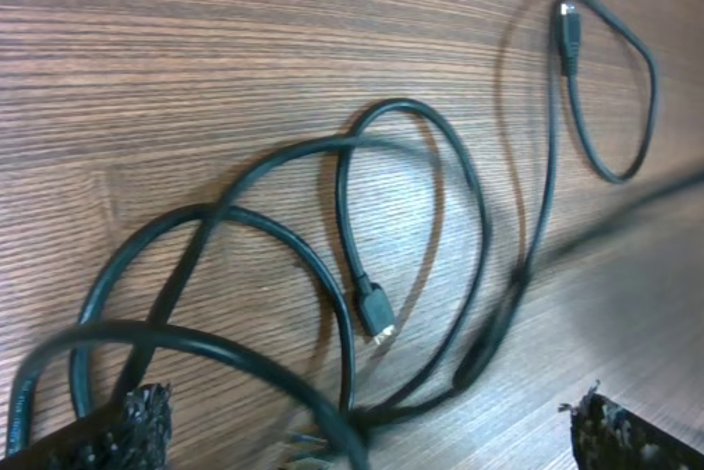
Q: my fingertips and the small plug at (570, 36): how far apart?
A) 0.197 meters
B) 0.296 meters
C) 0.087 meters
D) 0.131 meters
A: B
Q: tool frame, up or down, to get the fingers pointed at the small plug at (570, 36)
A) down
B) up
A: B
